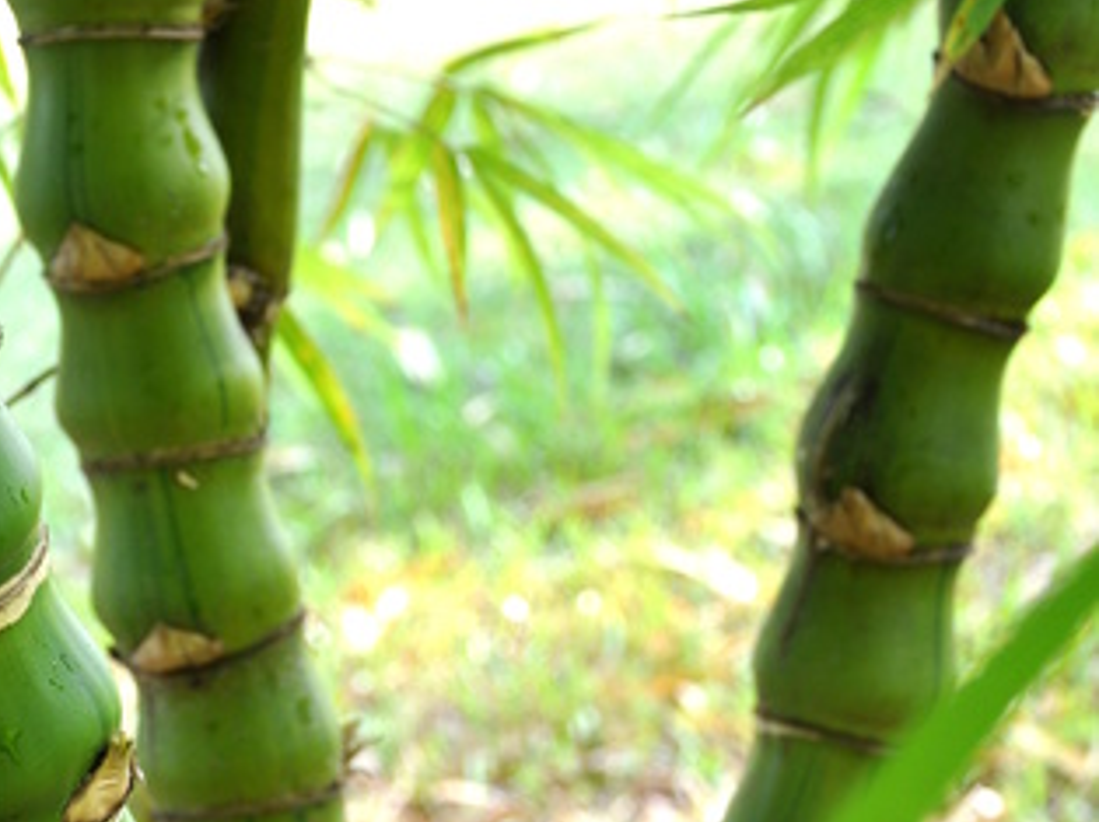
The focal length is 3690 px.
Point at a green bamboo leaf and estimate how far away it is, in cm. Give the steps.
Pixel: (523, 264)
Opposite edges: (477, 148), (568, 397)
Apparent span = √((568 − 477)² + (397 − 148)²) = 265 px
Real span ≈ 9.3 cm
Distance = focal length × real span / apparent span = 3690 × 9.3 / 265 = 129.5 cm
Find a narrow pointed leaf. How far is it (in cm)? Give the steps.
Pixel: (327, 386)
Opposite edges: (281, 309), (372, 480)
Apparent span = √((372 − 281)² + (480 − 309)²) = 194 px
Real span ≈ 6.8 cm
Distance = focal length × real span / apparent span = 3690 × 6.8 / 194 = 129.3 cm
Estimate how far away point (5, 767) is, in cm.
88.9
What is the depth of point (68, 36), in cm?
102.9
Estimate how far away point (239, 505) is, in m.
1.08
